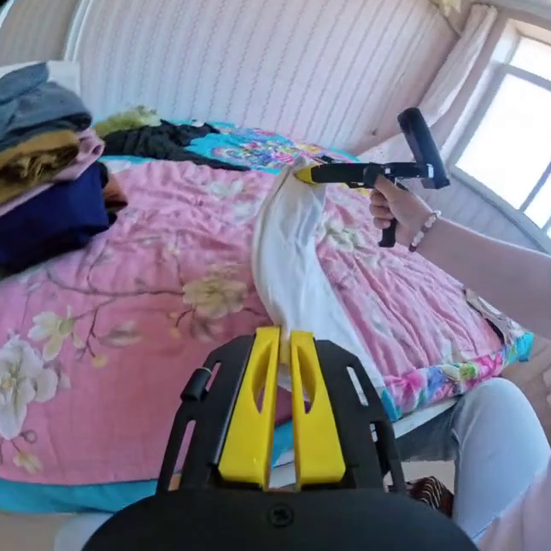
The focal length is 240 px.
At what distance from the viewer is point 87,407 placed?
0.20 meters

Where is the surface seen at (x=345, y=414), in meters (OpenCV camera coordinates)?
(0.023, 0.045, 0.067)

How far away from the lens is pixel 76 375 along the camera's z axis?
21.4cm

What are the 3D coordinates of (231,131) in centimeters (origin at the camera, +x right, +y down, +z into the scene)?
(-30.7, -99.8, 151.9)

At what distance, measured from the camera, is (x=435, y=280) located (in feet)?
2.13

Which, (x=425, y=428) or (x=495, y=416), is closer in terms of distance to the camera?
(x=495, y=416)

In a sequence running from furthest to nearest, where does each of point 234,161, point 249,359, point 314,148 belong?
point 314,148
point 234,161
point 249,359

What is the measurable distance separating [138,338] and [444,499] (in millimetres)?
571

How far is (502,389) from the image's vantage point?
0.35 m

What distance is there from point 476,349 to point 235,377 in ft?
2.24

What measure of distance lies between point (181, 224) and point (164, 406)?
372mm

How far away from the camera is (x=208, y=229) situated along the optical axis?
0.51 meters

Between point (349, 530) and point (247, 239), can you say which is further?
point (247, 239)

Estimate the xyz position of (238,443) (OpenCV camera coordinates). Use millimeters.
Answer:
(-12, 49, 59)

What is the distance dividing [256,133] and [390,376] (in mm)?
1803

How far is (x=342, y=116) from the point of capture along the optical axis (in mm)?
1937

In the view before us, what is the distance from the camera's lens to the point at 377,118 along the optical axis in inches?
77.83

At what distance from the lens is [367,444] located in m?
0.06

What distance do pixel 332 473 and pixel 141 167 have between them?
0.90 metres

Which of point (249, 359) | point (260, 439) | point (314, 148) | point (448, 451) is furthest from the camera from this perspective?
point (314, 148)

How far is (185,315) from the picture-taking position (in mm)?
326

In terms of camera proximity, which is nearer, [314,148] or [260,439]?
[260,439]

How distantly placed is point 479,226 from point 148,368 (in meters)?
2.25
